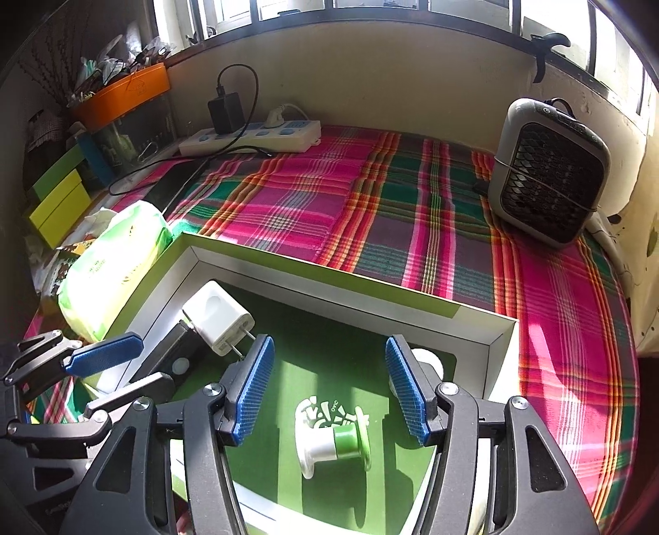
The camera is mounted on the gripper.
**Question:** How far from the camera would you say the white power strip at pixel (251,138) is?
1. 32.3 centimetres
2. 15.6 centimetres
**Answer:** 1. 32.3 centimetres

**Question:** Depth of the pink-and-green plaid cloth at pixel (370,198) from the viewer?
1. 24.1 centimetres
2. 77.0 centimetres
3. 43.1 centimetres
4. 13.5 centimetres
**Answer:** 1. 24.1 centimetres

**Question:** Can you measure the pink-and-green plaid cloth at pixel (370,198) to the white power strip at pixel (251,138)?
1. 39.4 centimetres
2. 21.7 centimetres
**Answer:** 2. 21.7 centimetres

**Question:** I'm trying to tell which is farther from the camera, the green-and-white spool at pixel (333,438) or the spot at (341,420).
1. the green-and-white spool at pixel (333,438)
2. the spot at (341,420)
**Answer:** 2. the spot at (341,420)

